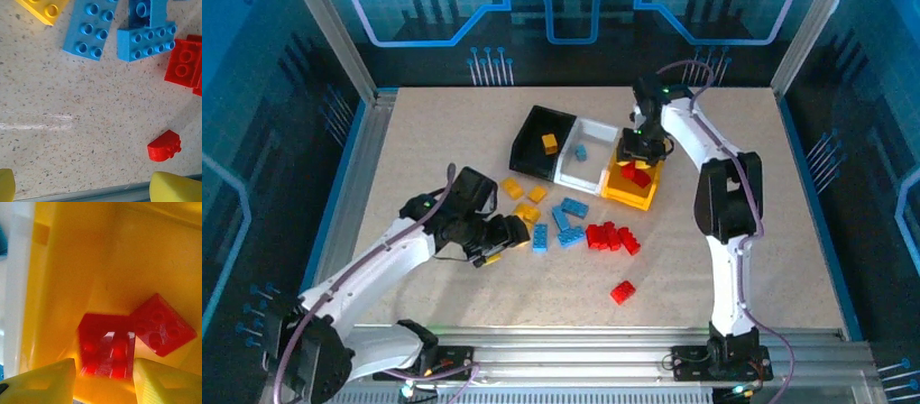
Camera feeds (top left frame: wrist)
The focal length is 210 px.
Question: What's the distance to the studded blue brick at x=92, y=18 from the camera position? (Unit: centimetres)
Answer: 17.4 centimetres

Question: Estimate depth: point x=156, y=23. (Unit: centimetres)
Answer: 19.9 centimetres

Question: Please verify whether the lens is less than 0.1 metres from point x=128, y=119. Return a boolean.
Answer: false

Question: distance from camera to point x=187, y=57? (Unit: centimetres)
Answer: 23.9 centimetres

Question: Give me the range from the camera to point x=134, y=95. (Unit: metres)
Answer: 0.264 metres

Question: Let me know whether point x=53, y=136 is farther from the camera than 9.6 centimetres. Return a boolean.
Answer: true

